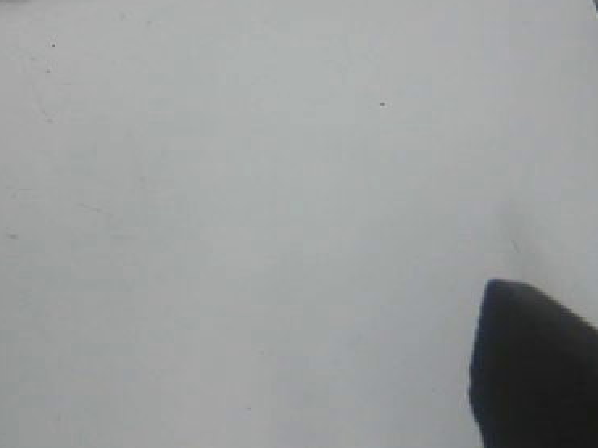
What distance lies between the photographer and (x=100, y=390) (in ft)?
1.21

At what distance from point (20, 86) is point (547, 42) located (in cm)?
34.2

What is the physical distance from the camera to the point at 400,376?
1.287 ft

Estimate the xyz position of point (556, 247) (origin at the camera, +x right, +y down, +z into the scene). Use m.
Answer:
(0.135, 0.011, 0.446)

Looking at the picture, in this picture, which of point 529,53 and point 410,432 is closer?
point 410,432

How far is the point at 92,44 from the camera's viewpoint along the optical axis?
1.617 ft

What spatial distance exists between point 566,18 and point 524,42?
4.5cm

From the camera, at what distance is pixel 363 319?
0.41m

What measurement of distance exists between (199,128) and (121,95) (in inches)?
2.07

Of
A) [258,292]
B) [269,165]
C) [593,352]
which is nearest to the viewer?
[593,352]

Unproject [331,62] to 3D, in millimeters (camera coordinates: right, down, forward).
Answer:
(21, -103, 508)

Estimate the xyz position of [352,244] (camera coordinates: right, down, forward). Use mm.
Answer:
(28, 10, 431)

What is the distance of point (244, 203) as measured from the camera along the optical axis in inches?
17.20

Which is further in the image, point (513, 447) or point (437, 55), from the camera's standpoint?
point (437, 55)

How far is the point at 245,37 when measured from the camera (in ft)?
1.68

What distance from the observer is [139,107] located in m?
0.47

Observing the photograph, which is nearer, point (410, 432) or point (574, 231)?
point (410, 432)

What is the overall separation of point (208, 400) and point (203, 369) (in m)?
0.01

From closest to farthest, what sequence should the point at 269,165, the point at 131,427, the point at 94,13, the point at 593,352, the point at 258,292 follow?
the point at 593,352 < the point at 131,427 < the point at 258,292 < the point at 269,165 < the point at 94,13

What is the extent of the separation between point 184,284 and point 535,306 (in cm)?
30.7

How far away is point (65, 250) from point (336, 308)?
0.458ft

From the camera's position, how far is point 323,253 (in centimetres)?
42.5

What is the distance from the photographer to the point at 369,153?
0.47 m
